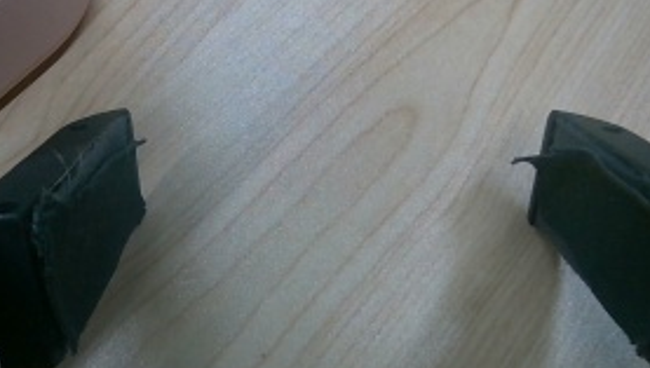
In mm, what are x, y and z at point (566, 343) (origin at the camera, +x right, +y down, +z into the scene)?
(44, 29, 98)

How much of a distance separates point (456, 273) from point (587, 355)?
0.027 meters

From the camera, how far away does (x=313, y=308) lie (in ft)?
0.318

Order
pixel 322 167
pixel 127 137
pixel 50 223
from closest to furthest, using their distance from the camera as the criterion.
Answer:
pixel 50 223 < pixel 127 137 < pixel 322 167

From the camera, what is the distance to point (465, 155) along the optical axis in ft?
0.361

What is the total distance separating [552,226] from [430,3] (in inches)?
2.46

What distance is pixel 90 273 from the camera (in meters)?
0.074

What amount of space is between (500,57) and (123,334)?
100 millimetres

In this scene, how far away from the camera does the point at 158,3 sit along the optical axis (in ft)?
0.392

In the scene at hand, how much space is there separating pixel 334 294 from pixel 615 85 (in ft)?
0.266

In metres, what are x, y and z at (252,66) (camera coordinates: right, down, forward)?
(-0.017, -0.027, 0.115)

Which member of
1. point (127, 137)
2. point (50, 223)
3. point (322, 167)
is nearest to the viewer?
point (50, 223)

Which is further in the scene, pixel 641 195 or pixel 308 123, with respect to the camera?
pixel 308 123

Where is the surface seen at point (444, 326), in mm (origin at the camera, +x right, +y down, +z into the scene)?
(22, 26, 97)

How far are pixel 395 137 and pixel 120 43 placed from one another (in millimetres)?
67

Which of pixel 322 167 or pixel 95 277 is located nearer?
pixel 95 277

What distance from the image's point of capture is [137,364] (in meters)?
0.091

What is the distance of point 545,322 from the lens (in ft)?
0.325

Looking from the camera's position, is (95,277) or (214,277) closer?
(95,277)

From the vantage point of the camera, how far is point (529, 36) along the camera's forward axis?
122 mm

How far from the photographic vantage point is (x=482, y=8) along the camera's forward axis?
12.5 cm

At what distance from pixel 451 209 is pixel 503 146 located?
1.9cm

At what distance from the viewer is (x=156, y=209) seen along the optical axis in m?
0.101
